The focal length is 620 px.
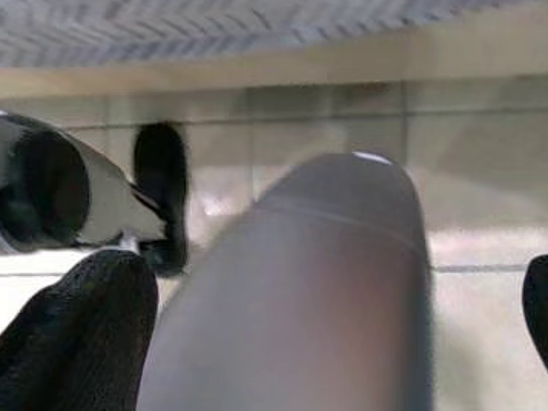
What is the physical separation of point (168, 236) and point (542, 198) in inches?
16.59

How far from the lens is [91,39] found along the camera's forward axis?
0.45 meters

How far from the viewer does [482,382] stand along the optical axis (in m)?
0.68

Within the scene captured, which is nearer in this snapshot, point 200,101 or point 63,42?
point 63,42

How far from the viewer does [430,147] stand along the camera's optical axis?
69.4 cm

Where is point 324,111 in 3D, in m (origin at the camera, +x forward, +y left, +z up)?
(0.712, -0.058, 0.106)

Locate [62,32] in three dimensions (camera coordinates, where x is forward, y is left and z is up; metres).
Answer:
(0.444, 0.146, 0.119)

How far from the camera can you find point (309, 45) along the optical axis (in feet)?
1.55

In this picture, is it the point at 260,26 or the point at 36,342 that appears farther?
the point at 260,26

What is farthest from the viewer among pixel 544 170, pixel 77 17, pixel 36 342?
pixel 544 170

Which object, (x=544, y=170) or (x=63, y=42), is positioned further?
(x=544, y=170)

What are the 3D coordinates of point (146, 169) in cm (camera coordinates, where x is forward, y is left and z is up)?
(74.0, 14.9, 4.1)

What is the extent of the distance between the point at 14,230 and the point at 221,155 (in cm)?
37.1

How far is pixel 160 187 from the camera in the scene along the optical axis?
73.6 centimetres

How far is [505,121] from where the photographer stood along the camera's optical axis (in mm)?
682

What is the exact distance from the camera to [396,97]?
70.0 cm

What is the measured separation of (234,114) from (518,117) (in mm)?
318

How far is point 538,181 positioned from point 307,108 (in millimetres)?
269

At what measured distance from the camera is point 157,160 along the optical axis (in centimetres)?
73.6

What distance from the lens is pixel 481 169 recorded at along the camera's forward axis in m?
0.69

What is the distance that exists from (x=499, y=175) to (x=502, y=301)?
0.460 ft

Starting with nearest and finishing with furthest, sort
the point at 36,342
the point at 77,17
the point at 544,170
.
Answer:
the point at 36,342 < the point at 77,17 < the point at 544,170

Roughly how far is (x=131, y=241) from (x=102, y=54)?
201 mm
